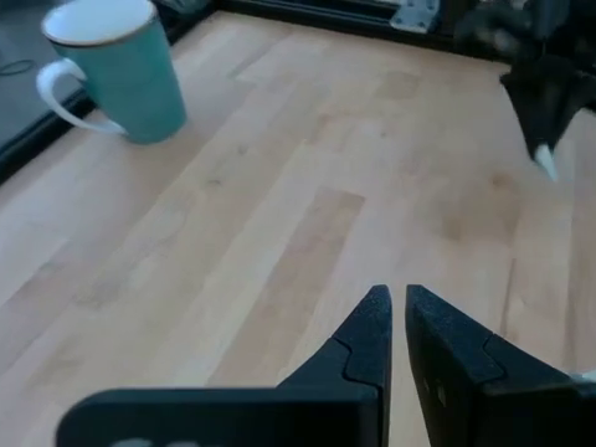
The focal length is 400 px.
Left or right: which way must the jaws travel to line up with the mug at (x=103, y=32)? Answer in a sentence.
From the hand's current position, the mug at (x=103, y=32) is to the left.
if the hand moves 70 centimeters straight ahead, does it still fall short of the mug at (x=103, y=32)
no
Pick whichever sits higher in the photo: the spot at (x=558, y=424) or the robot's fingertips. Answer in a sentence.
In the photo, the robot's fingertips appear higher than the spot at (x=558, y=424).
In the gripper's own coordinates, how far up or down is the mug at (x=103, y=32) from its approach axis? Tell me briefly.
Move the gripper 9.6 centimeters up.
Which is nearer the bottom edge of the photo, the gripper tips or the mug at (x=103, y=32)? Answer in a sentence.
The gripper tips are nearer the bottom of the photo than the mug at (x=103, y=32).
